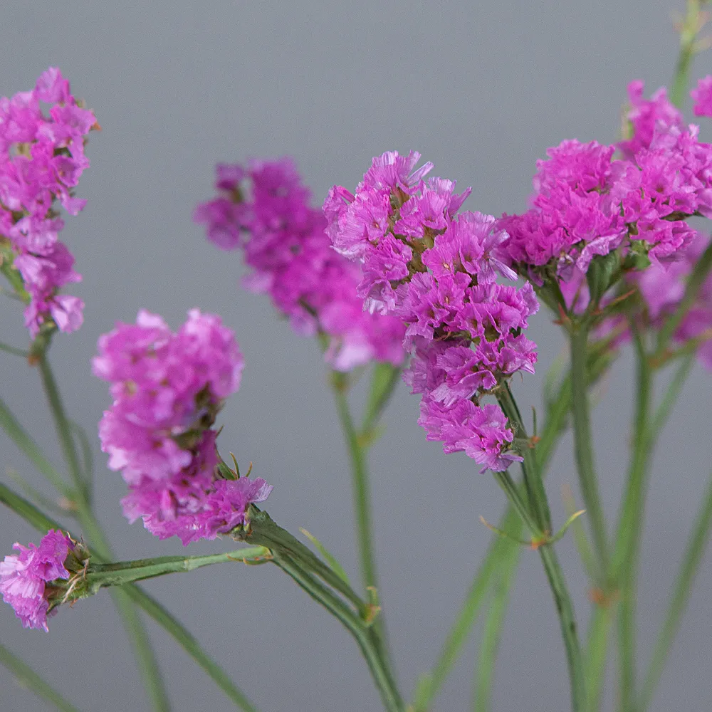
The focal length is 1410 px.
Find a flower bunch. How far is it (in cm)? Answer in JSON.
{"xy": [439, 297], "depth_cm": 17.0}
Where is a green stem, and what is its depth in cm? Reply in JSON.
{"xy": [362, 480], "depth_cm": 25.9}
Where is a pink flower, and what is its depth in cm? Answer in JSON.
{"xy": [303, 255], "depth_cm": 24.0}
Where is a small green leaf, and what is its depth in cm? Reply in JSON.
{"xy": [602, 274], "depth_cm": 19.1}
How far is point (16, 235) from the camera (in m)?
0.20
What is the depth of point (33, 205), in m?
0.19
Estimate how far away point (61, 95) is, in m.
0.20
